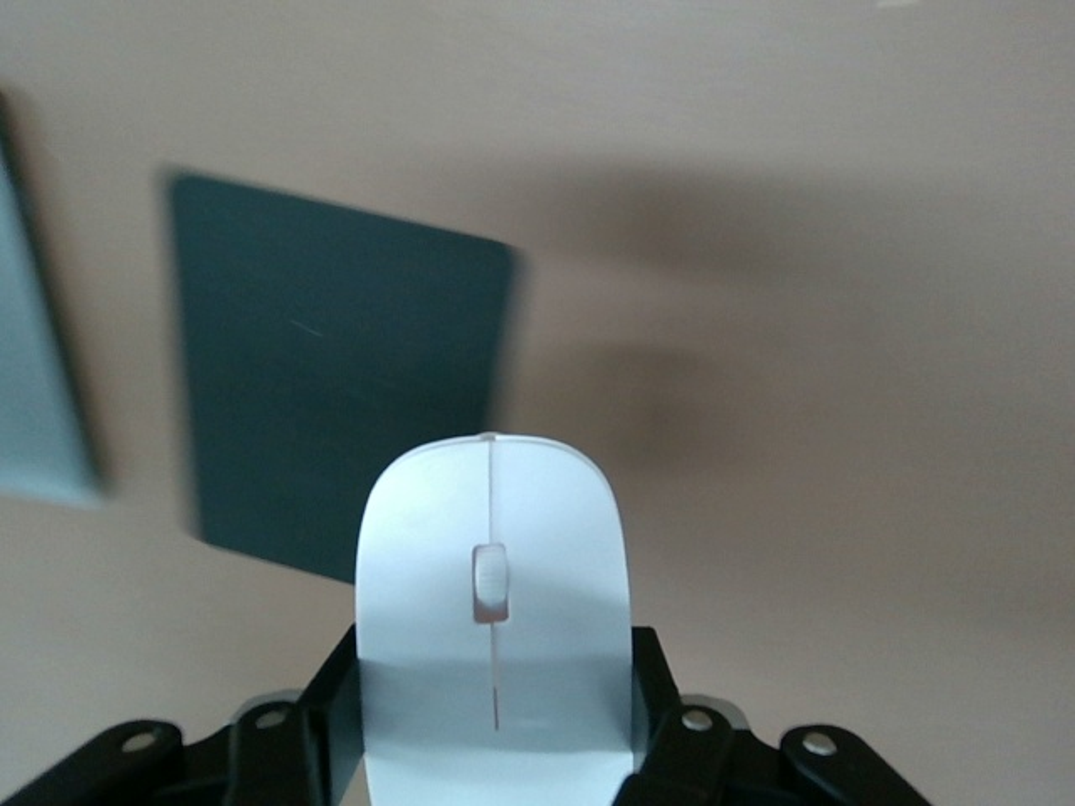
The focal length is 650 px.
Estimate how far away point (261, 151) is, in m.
0.27
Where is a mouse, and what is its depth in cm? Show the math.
Location: (494, 591)
Edges: (356, 621), (628, 618)
Apparent span = √((628 − 356)² + (621 − 618)²) = 272 px
Real span ≈ 5.9 cm
Depth = focal length × real span / apparent span = 650 × 5.9 / 272 = 14.1 cm
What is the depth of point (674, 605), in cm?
34.7
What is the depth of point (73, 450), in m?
0.34
